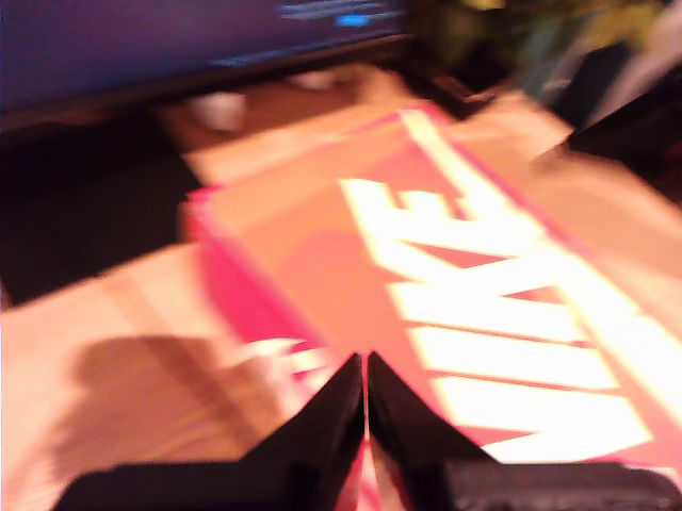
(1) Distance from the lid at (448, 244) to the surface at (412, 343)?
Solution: around 0.083 metres
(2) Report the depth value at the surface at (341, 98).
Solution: around 0.568 metres
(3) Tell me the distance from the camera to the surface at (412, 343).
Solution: around 0.283 metres
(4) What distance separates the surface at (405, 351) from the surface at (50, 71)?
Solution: around 0.247 metres
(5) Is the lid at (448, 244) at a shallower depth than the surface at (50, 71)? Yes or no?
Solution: no
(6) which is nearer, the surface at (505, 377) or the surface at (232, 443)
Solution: the surface at (505, 377)
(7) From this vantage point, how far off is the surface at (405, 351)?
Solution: around 0.279 metres
